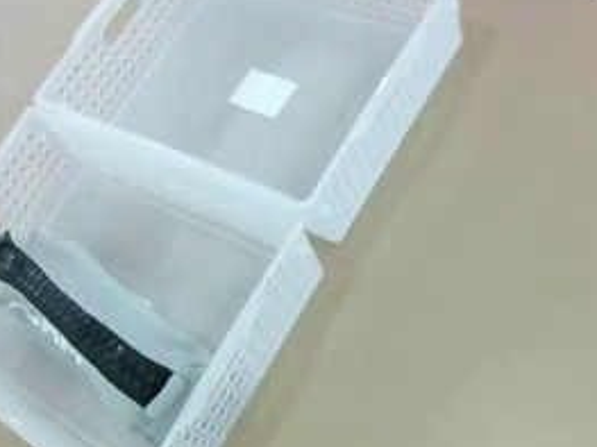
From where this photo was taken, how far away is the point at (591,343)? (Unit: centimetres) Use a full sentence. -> The camera sees the point at (591,343) at a depth of 47.9 cm.
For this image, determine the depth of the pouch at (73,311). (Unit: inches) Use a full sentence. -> The distance from the camera to the pouch at (73,311) is 20.4 in.
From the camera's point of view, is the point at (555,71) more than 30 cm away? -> Yes.
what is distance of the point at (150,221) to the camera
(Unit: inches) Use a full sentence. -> The depth of the point at (150,221) is 25.5 in.
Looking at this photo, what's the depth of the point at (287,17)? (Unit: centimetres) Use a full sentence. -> The point at (287,17) lies at roughly 70.1 cm from the camera.
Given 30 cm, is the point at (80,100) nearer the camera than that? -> No.
